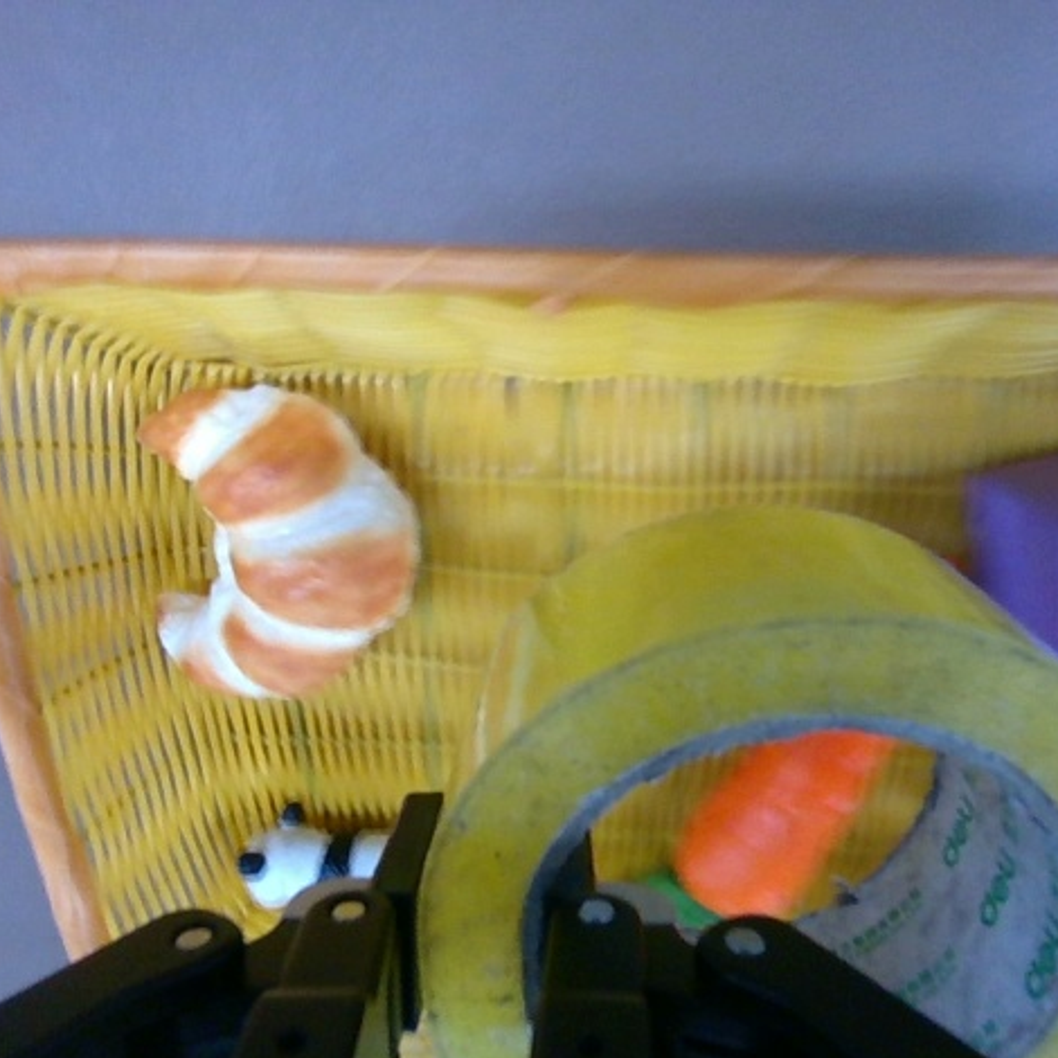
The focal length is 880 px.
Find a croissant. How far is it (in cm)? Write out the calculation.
Position in the image: (280, 541)
Edge pixels: (273, 388), (298, 693)
Span in pixels = √((298 - 273)² + (693 - 388)²) = 306 px
True span ≈ 9.1 cm
Distance = focal length · true span / span in pixels = 880 · 9.1 / 306 = 26.2 cm
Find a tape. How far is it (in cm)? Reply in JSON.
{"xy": [791, 653], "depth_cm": 11.2}
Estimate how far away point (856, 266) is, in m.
0.199
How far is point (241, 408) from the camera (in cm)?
24.4
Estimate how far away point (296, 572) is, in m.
0.241
